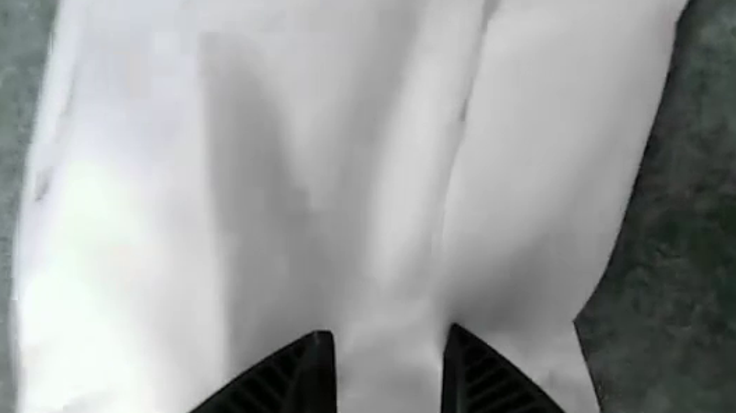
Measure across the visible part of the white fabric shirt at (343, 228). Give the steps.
True size: about 13.6 cm
Edges: (27, 170), (600, 276)
Apparent size = sqrt((600 - 27)^2 + (276 - 170)^2) = 583 px
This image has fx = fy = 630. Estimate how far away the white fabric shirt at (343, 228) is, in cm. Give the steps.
Depth = focal length * true size / apparent size = 630 * 13.6 / 583 = 14.7 cm
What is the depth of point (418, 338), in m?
0.141
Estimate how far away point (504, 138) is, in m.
0.130
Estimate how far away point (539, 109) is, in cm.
12.7
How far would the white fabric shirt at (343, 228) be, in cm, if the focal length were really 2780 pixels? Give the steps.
Depth = focal length * true size / apparent size = 2780 * 13.6 / 583 = 64.9 cm
